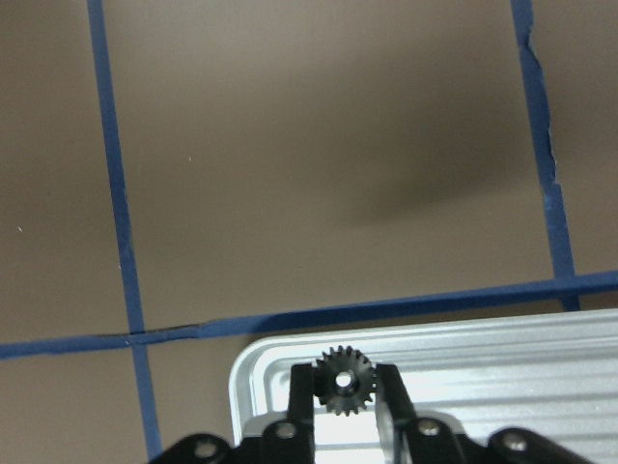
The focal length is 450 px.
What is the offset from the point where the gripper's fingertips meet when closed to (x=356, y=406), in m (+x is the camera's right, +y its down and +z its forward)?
(0.003, 0.000, -0.010)

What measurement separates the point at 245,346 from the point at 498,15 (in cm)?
22.4

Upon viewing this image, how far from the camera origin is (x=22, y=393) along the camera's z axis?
282mm

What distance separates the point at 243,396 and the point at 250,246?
0.083 m

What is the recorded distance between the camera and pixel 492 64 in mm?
231

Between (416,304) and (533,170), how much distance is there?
0.298 ft

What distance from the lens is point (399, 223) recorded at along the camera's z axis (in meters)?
0.239

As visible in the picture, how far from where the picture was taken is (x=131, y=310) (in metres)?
0.268

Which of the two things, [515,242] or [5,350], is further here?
[5,350]

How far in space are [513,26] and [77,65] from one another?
25.5cm

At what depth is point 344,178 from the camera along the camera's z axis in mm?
245

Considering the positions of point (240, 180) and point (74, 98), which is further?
point (74, 98)

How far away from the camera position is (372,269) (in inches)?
9.52

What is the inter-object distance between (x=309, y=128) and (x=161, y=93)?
94mm

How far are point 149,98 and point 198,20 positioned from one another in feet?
0.178

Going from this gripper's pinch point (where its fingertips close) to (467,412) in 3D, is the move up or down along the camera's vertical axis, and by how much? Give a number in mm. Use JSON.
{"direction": "down", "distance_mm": 34}

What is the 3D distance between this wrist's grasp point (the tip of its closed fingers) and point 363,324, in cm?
8.5

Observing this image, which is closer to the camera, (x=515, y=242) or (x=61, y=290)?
(x=515, y=242)

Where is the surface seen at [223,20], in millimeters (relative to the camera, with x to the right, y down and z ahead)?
(-53, -121, 260)

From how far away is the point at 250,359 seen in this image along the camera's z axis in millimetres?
248

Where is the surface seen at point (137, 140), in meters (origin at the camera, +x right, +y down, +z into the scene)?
(-0.107, -0.053, 0.269)

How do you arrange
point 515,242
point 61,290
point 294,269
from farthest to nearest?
point 61,290 > point 294,269 > point 515,242

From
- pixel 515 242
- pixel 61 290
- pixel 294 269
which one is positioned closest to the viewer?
pixel 515 242

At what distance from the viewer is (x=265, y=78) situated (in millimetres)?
255

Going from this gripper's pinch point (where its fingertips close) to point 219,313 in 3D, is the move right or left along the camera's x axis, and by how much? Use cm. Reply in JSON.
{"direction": "left", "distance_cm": 6.6}

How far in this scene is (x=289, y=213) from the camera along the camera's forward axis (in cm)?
25.1

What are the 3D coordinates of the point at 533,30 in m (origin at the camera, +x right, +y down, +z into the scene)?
(0.112, -0.101, 0.227)
